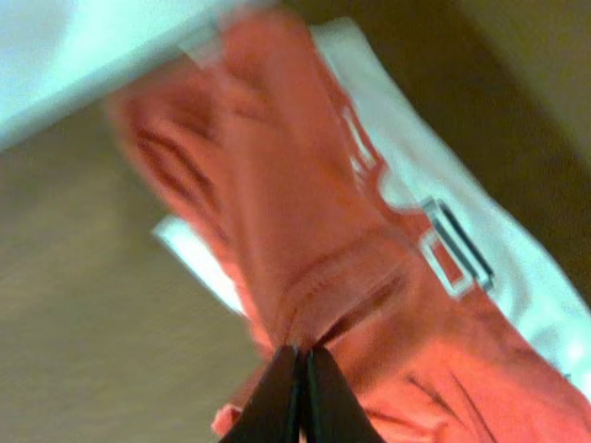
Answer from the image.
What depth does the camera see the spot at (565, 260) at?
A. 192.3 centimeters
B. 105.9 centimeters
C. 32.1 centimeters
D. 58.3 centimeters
C

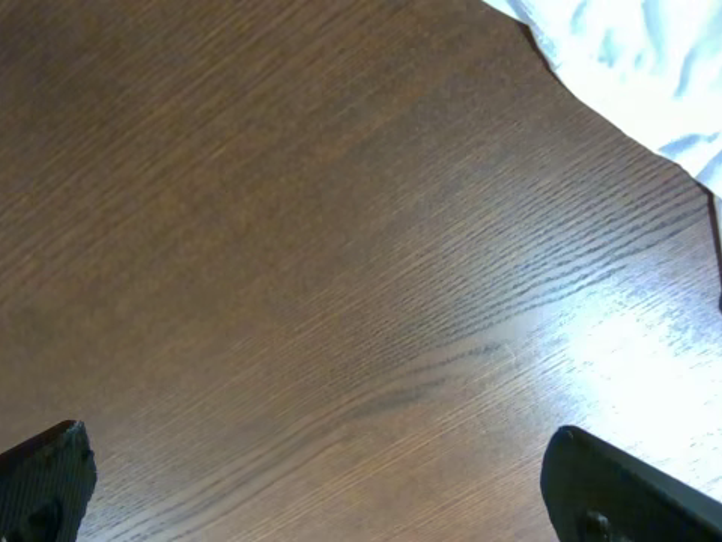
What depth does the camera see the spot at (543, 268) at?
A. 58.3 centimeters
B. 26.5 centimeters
B

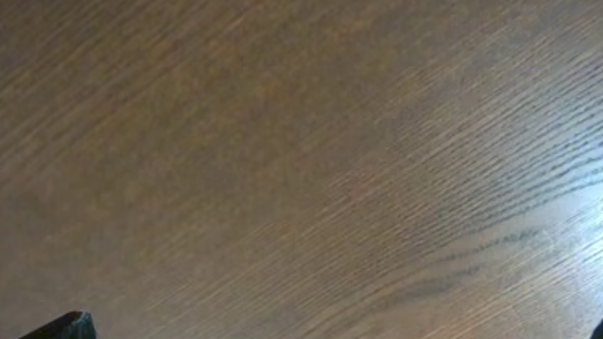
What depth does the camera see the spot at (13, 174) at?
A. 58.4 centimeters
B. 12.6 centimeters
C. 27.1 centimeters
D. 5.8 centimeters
C

